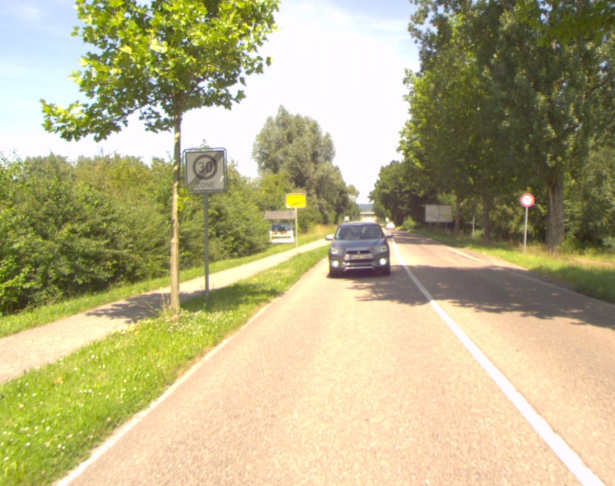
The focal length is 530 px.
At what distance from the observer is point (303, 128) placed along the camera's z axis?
261 feet

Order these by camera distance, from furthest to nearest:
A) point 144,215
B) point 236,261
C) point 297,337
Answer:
point 236,261 → point 144,215 → point 297,337

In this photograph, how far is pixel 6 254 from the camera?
1216 centimetres

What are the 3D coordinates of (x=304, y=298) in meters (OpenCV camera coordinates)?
(0.01, 1.25, 12.16)

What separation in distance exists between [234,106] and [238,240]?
1964 cm

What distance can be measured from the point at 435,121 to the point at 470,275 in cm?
3482

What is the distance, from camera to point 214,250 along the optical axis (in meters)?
25.0

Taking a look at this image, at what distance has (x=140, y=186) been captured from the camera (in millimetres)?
22560

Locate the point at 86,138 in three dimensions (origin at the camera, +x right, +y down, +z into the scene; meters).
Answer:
(-3.66, -1.78, 9.30)

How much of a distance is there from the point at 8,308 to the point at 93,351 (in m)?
5.62

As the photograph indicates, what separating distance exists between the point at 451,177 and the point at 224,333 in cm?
4179

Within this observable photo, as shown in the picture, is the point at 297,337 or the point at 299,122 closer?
the point at 297,337

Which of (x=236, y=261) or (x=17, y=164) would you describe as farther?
(x=236, y=261)

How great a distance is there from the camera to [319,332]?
8.32 meters

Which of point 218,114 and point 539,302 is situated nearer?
point 218,114

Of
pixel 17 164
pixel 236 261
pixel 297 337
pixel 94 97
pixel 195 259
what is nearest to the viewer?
pixel 94 97

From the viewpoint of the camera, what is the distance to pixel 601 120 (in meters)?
26.1

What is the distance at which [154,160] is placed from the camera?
89.1 feet

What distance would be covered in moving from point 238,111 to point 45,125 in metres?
2.98

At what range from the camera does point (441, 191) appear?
239 ft

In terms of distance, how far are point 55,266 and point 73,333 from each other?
13.8 ft

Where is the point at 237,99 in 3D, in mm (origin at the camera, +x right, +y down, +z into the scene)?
(-1129, -2447, 9060)

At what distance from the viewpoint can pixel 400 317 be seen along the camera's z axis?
9053 millimetres
